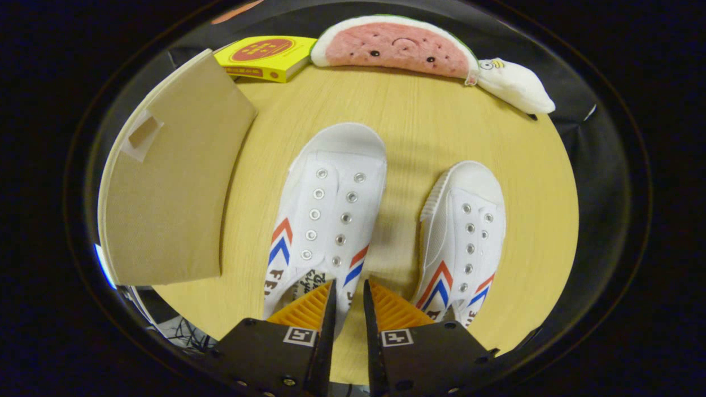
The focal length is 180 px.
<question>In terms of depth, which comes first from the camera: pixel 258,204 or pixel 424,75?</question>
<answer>pixel 258,204</answer>
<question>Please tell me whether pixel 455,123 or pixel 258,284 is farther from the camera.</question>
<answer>pixel 455,123</answer>
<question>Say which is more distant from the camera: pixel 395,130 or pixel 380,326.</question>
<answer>pixel 395,130</answer>
